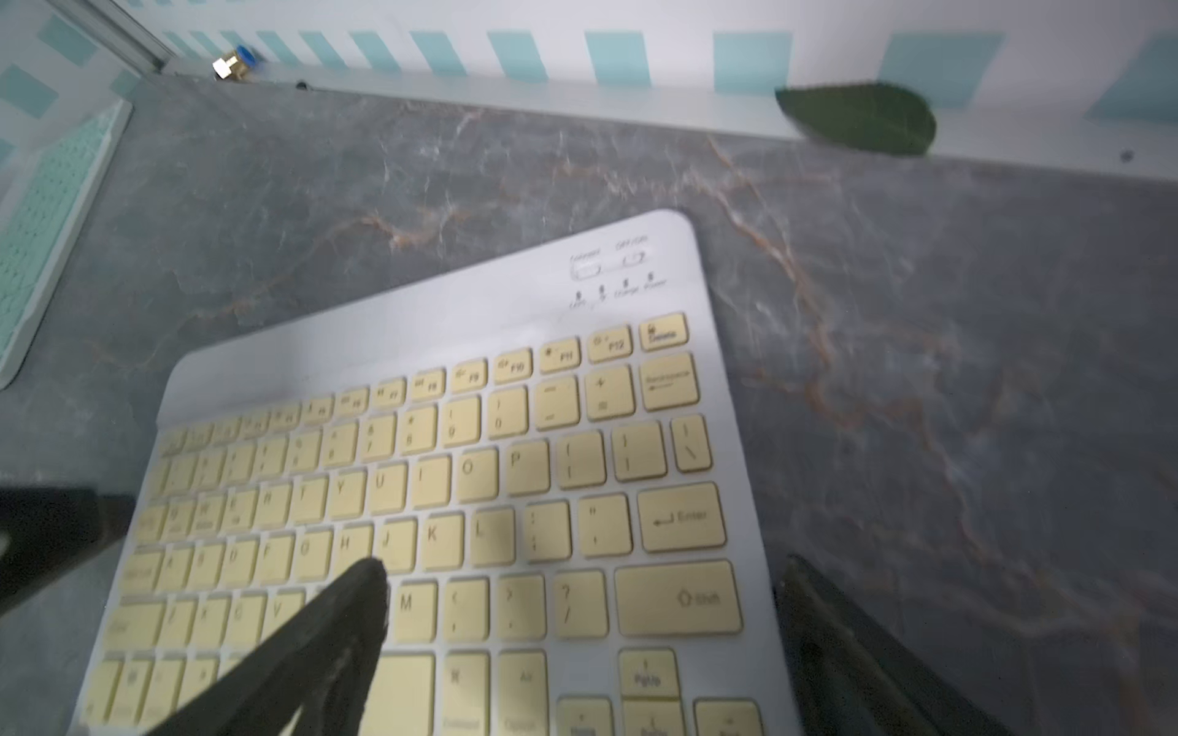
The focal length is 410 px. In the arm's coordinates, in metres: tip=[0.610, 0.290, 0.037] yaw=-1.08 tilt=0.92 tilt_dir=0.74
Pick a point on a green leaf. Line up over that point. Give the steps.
Green leaf: at (873, 116)
Spot straight below the gripper: (601, 587)
Gap right in the picture ≈ 0.102 m
Gap up in the picture ≈ 0.144 m
Picture right, in the arm's axes = (cos(yaw), sin(yaw)) = (cos(-1.08), sin(-1.08)) = (0.471, -0.882)
Picture up, in the arm's axes = (-sin(yaw), cos(yaw)) = (0.882, 0.471)
Move = gap right × picture right + gap up × picture up = 0.102 × (0.471, -0.882) + 0.144 × (0.882, 0.471) = (0.175, -0.022) m
Goal = tip + move = (0.610, 0.290) + (0.175, -0.022) = (0.785, 0.268) m
Length of the move = √(0.175² + (-0.022)²) = 0.176 m
Already lined up (within 0.02 m)? 0.176 ≥ 0.02, so no
